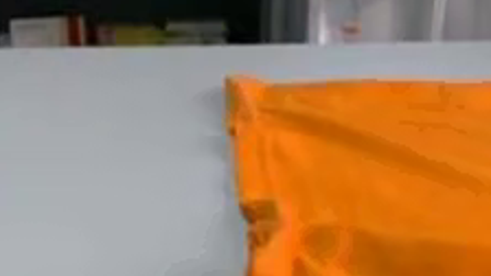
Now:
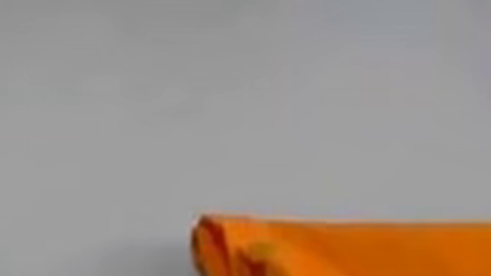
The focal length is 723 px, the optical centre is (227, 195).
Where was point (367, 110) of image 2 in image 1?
hidden
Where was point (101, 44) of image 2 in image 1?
[67, 142]
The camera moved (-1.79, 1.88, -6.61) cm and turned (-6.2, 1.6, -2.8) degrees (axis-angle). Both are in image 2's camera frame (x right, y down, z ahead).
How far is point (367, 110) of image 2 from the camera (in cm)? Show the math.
Match in image 1: hidden, so can't triangulate
Depth ≈ 40.3 cm
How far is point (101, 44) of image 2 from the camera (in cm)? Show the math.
Match in image 1: (67, 142)
Lens distortion: small
Without the rotation = (67, 142) rotated by (6.2, -1.6, 2.8) degrees = (48, 53)
Shift in x = 48 − 101 = -53 px
Pixels from centre = 48 − 227 = -179 px
Depth = (focal length × move right − pixels from centre × move ahead) / shift = (723 × (-1.79) − (-179) × (-6.61)) / (-53) = (-1294.17 − 1183.19) / (-53) = -2477.36 / (-53) = 46.7 cm
